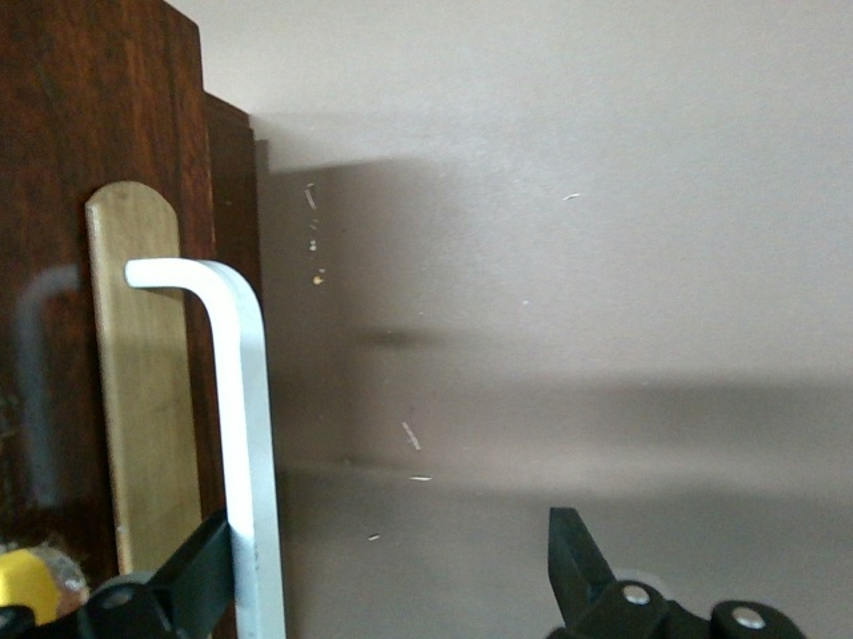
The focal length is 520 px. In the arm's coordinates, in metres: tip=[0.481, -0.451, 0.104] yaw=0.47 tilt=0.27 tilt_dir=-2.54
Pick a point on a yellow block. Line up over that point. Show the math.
Yellow block: pixel (28, 585)
Going straight down, the gripper lands at: (468, 416)
Gap right in the image: about -0.078 m
Gap up in the image: about 0.003 m
Image right, in the arm's axes = (cos(yaw), sin(yaw)) = (cos(0.47), sin(0.47)) = (0.892, 0.453)
Image up, in the arm's axes = (-sin(yaw), cos(yaw)) = (-0.453, 0.892)
Move = gap right * image right + gap up * image up = -0.078 * (0.892, 0.453) + 0.003 * (-0.453, 0.892) = (-0.071, -0.033) m
Goal = tip + move = (0.481, -0.451) + (-0.071, -0.033) = (0.410, -0.484) m
Distance to move = sqrt((-0.071)^2 + (-0.033)^2) = 0.078 m
Already lined up (within 0.02 m)? 0.078 >= 0.02, so no
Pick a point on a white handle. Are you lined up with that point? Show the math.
White handle: pixel (229, 300)
Going straight down, the gripper lands at: (468, 416)
Gap right in the image: about -0.036 m
Gap up in the image: about 0.072 m
Image right, in the arm's axes = (cos(yaw), sin(yaw)) = (cos(0.47), sin(0.47)) = (0.892, 0.453)
Image up, in the arm's axes = (-sin(yaw), cos(yaw)) = (-0.453, 0.892)
Move = gap right * image right + gap up * image up = -0.036 * (0.892, 0.453) + 0.072 * (-0.453, 0.892) = (-0.065, 0.048) m
Goal = tip + move = (0.481, -0.451) + (-0.065, 0.048) = (0.416, -0.403) m
Distance to move = sqrt((-0.065)^2 + 0.048^2) = 0.081 m
Lined up (within 0.02 m)? 0.081 >= 0.02, so no
